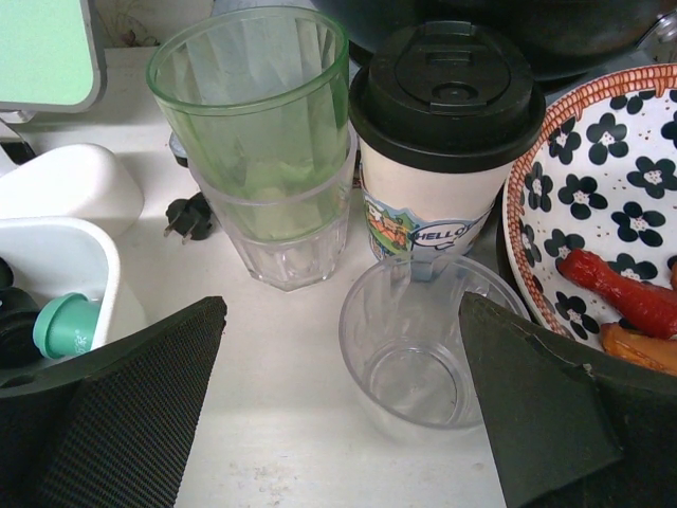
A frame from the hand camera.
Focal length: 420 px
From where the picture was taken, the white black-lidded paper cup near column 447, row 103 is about 15.9 cm away.
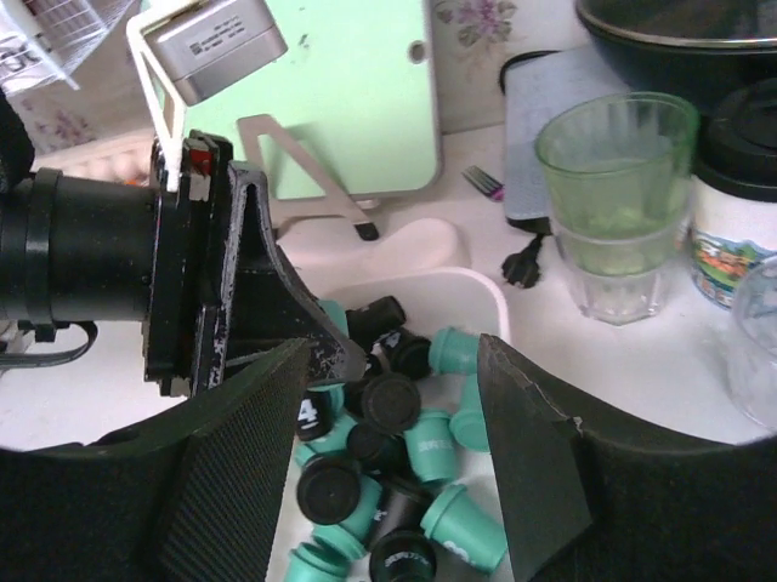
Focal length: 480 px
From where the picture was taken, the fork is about 47.7 cm away.
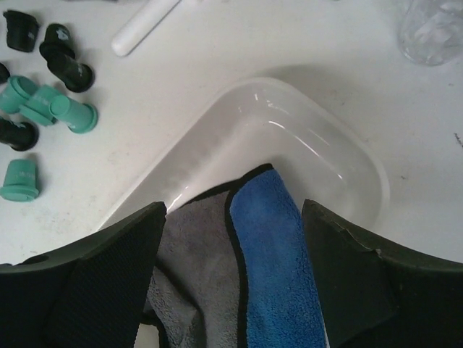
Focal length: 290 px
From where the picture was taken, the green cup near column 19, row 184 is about 30.9 cm away.
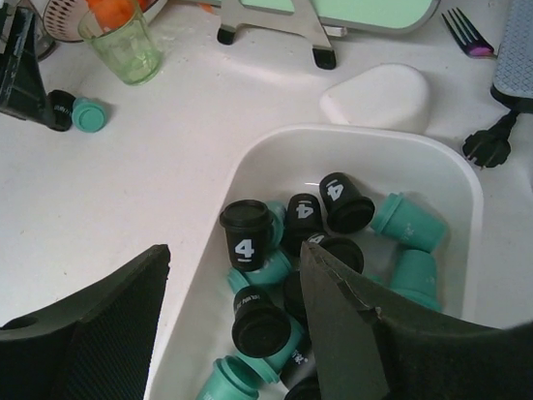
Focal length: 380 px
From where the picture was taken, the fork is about 35.4 cm away.
